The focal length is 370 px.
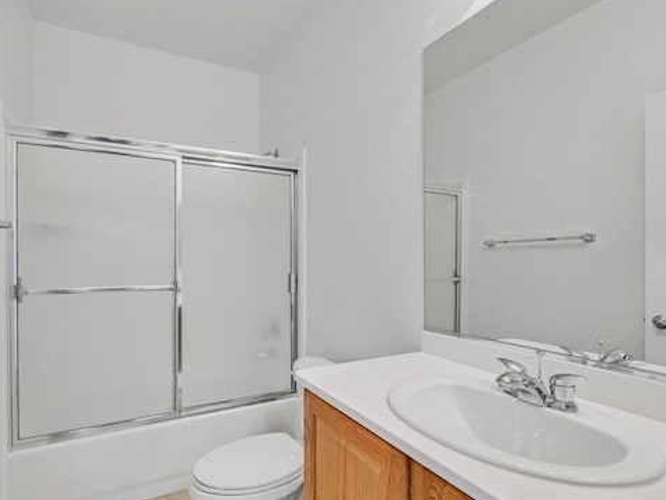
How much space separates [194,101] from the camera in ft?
8.29

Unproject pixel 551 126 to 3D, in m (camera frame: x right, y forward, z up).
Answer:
(0.57, 1.06, 0.33)

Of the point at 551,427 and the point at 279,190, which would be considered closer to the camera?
the point at 551,427

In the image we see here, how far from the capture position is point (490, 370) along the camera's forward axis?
1.15m

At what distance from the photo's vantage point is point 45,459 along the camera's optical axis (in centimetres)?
148

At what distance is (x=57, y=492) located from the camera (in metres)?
1.49

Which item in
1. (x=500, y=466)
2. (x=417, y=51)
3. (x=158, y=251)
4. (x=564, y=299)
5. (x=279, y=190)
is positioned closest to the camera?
(x=500, y=466)

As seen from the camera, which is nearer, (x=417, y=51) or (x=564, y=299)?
(x=564, y=299)

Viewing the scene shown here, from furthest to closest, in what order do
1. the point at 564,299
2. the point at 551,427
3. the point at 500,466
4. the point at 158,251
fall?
1. the point at 158,251
2. the point at 564,299
3. the point at 551,427
4. the point at 500,466

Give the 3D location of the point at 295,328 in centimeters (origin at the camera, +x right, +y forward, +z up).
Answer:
(-25, 226, -49)

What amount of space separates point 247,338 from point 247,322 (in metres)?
0.10

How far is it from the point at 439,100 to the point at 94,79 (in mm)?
2101

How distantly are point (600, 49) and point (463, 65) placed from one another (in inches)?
15.7

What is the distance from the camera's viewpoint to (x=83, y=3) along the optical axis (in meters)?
1.89

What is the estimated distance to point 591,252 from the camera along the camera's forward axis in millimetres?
969

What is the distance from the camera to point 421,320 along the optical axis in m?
1.41

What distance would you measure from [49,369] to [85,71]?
177 cm

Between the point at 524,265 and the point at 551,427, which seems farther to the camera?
the point at 524,265

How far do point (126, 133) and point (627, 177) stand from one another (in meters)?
2.50

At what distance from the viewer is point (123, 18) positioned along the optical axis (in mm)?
2044

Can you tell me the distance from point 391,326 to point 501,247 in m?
0.56

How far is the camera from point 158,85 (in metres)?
2.39

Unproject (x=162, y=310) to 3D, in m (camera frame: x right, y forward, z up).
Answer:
(-0.92, 1.86, -0.33)
